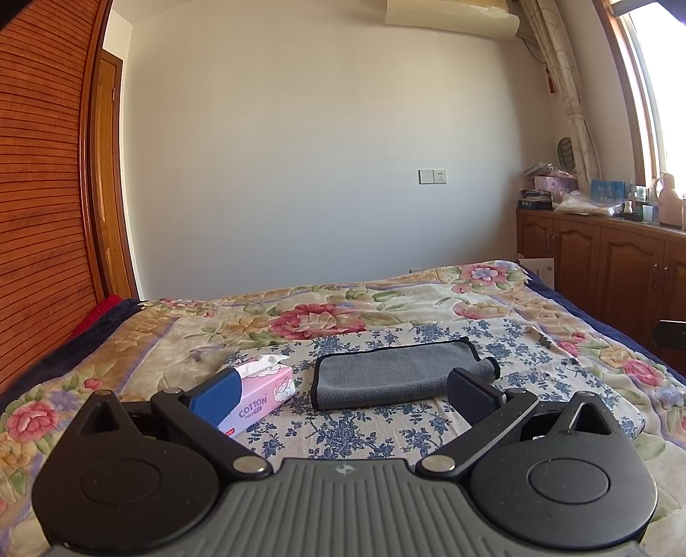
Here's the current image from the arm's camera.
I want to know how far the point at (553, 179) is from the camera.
about 1.462 metres
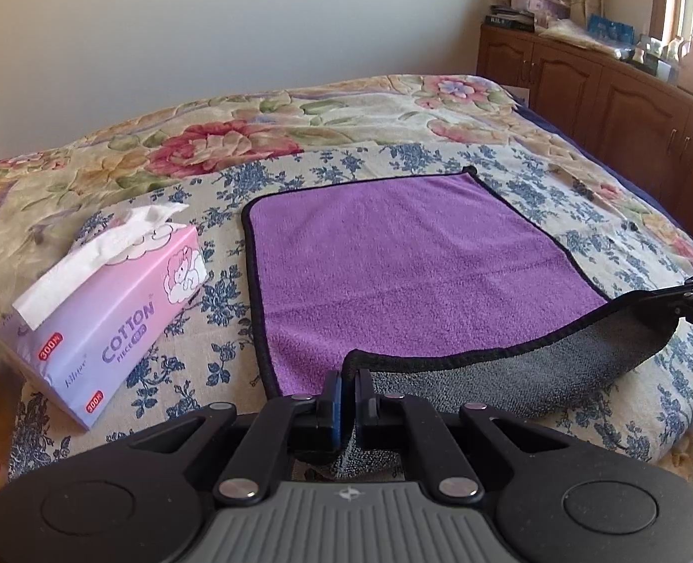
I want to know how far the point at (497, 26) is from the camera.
about 1.359 metres
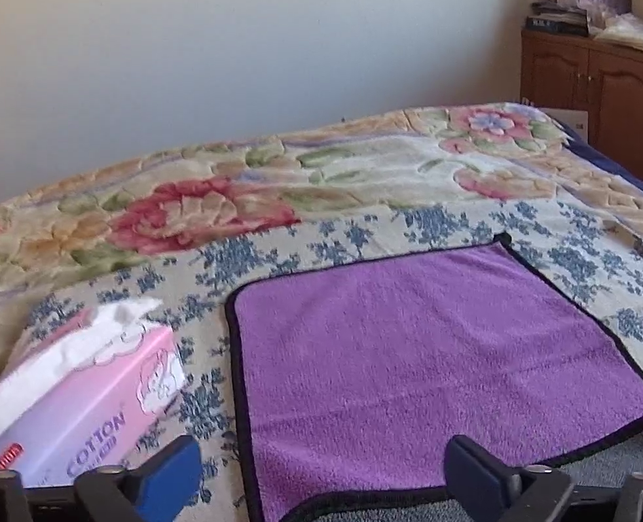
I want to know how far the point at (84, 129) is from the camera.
about 1.448 metres
